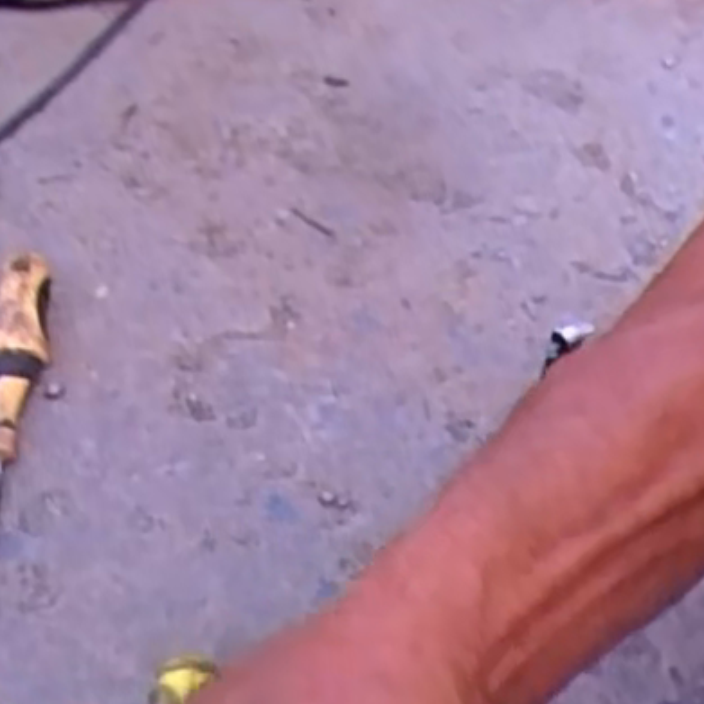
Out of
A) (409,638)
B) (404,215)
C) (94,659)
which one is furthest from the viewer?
(404,215)

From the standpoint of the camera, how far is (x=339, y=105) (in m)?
0.74

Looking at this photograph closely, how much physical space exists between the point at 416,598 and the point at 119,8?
62.5 centimetres

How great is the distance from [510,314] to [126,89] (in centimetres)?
29.0

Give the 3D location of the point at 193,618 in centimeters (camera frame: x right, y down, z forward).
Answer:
(-7.1, 12.0, 54.2)

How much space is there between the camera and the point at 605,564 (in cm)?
29.6

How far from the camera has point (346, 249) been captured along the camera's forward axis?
0.68m

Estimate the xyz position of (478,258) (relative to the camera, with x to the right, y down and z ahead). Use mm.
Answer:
(71, -53, 678)

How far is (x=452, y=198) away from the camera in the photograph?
71.1 cm

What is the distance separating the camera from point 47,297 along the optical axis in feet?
2.04

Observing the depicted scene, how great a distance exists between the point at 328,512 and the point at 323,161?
23.9cm

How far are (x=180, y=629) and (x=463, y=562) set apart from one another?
284 mm

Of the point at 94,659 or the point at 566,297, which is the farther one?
the point at 566,297

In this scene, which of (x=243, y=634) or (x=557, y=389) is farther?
(x=243, y=634)

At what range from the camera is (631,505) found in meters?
0.30

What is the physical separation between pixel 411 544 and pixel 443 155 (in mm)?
469

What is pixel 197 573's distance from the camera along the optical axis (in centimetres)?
55.2

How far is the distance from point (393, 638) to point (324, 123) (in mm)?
507

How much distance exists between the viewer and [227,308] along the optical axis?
0.65 metres

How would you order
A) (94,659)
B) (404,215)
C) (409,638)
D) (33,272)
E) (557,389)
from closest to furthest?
(409,638), (557,389), (94,659), (33,272), (404,215)

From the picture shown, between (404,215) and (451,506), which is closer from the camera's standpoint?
(451,506)

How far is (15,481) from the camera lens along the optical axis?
0.57 metres

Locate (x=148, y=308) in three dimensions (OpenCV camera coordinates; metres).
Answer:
(-0.111, -0.023, 0.651)
